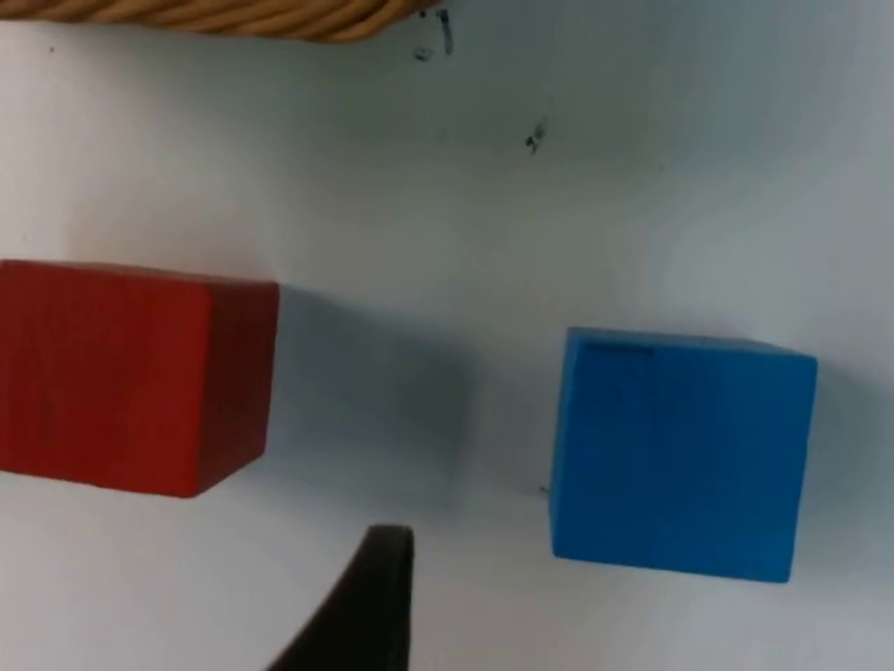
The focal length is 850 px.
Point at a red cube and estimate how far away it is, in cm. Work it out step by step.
Position in the image: (125, 376)
Endpoints: (121, 490), (141, 268)
Size in the image = √((141 - 121)² + (490 - 268)²) = 223 px
True size ≈ 5.0 cm
Distance = focal length · true size / size in the image = 850 · 5.0 / 223 = 19.1 cm
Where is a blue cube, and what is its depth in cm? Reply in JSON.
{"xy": [679, 455], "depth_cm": 17.8}
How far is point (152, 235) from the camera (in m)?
0.238
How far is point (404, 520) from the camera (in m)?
0.238
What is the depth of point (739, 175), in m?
0.220
